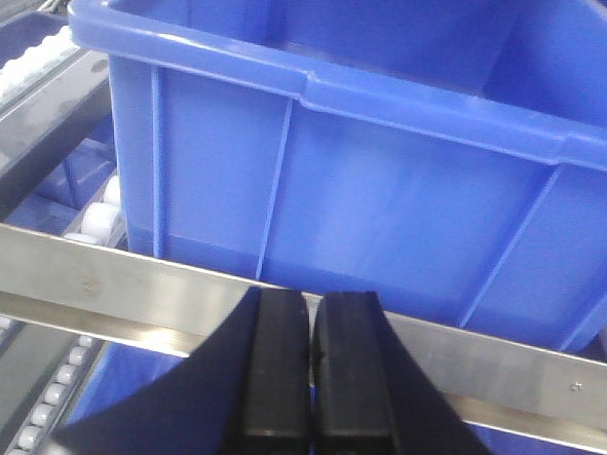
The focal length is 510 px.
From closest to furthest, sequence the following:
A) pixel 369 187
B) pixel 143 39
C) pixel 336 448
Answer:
pixel 336 448 → pixel 143 39 → pixel 369 187

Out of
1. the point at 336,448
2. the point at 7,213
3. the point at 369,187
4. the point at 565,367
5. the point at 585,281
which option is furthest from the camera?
the point at 7,213

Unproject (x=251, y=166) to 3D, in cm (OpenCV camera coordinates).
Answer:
(-2.9, -3.3, 27.7)

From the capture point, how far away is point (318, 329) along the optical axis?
0.345 ft

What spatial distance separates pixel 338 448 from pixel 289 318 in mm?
36

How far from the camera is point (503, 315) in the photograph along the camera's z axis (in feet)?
1.070

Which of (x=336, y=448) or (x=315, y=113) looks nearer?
(x=336, y=448)

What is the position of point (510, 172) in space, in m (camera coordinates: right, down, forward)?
(0.102, -0.027, 0.251)

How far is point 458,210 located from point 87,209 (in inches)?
10.73

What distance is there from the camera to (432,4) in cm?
60.3

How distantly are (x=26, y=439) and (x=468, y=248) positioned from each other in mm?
791

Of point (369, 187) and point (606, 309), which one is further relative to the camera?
point (606, 309)

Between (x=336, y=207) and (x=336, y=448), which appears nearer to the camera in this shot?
(x=336, y=448)

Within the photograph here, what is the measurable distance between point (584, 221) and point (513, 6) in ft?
1.409

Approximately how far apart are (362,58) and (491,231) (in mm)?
453

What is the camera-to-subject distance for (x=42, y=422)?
82.9 centimetres

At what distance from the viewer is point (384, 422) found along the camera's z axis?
3.08 inches

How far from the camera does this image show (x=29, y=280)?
0.350 m

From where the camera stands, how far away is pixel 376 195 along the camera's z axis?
0.276 metres

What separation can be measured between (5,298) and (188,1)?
0.812ft

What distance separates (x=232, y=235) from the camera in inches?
12.42

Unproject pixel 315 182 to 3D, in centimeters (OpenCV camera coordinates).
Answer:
(0.7, -2.5, 27.6)

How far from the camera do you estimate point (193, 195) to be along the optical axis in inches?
11.77
